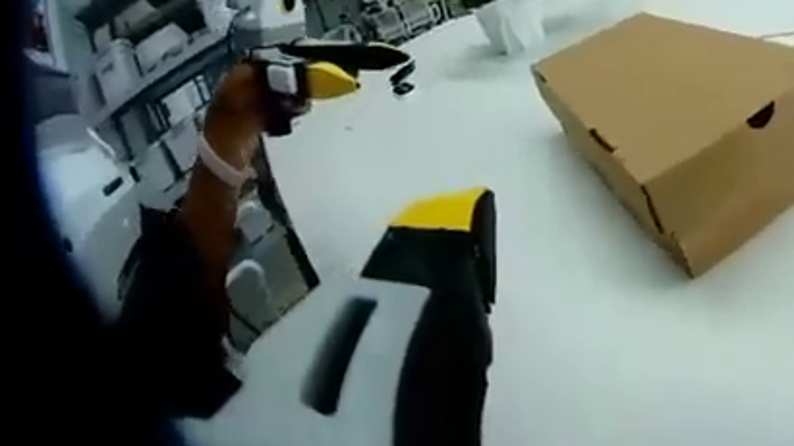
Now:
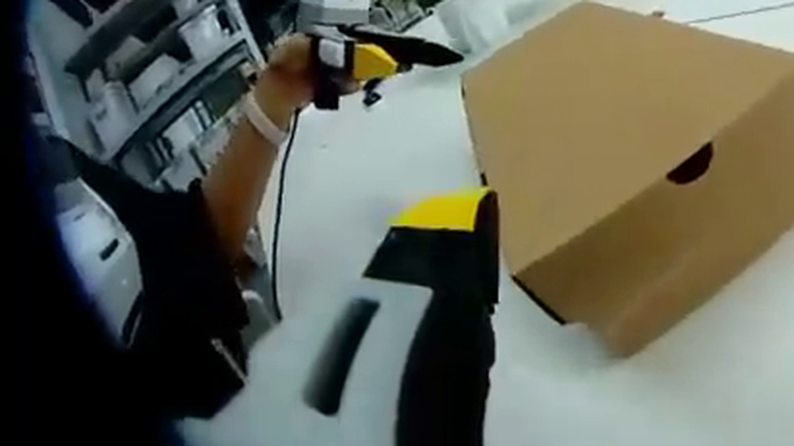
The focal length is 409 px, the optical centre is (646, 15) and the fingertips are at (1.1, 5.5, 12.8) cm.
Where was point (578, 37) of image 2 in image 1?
[641, 41]
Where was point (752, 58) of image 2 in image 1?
[790, 56]
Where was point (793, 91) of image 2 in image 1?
out of view
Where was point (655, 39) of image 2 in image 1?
[707, 41]
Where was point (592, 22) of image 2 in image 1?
[652, 27]
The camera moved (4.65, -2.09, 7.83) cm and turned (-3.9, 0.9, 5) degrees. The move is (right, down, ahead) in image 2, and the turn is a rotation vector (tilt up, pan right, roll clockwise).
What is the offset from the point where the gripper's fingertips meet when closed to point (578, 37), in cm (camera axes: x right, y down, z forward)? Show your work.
Same point in image 1: (641, 41)
Lens distortion: small
With the camera's turn undone = (641, 41) rotated by (3.9, -0.9, -5) degrees = (636, 14)
Disparity in x = 636 - 578 = 58 px
Pixels from centre = 636 - 646 = -10 px
Depth = (focal length * move right - pixels from centre * move ahead) / disparity = (409 * 4.65 - (-10) * 7.83) / 58 = (1901.85 - (-78.3)) / 58 = 1980.15 / 58 = 34.1 cm
Right of the camera = (x - centre x) * depth / focal length = (578 - 646) * 34.1 / 409 = -5.7 cm
Down from the camera = (y - centre y) * depth / focal length = (37 - 15) * 34.1 / 409 = 1.8 cm
From the fingertips = (right, down, depth) - fingertips = (-5.7, 1.8, 34.1) - (1.1, 5.5, 12.8) = (-6.8, -3.7, 21.3) cm
Between the fingers? no
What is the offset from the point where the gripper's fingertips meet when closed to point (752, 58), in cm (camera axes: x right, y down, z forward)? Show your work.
Same point in image 1: (790, 56)
Lens distortion: small
With the camera's turn undone = (790, 56) rotated by (3.9, -0.9, -5) degrees = (784, 16)
Disparity in y = 16 - 58 = -42 px
Pixels from centre = 16 - 15 = 1 px
Depth = (focal length * move down - pixels from centre * move ahead) / disparity = (409 * (-2.09) - 1 * 7.83) / (-42) = (-854.81 - 7.83) / (-42) = -862.64 / (-42) = 20.5 cm
Right of the camera ~ 5.5 cm
Down from the camera ~ 2.2 cm
From the fingertips = (right, down, depth) - fingertips = (5.5, 2.2, 20.5) - (1.1, 5.5, 12.8) = (4.4, -3.3, 7.7) cm
Between the fingers? no
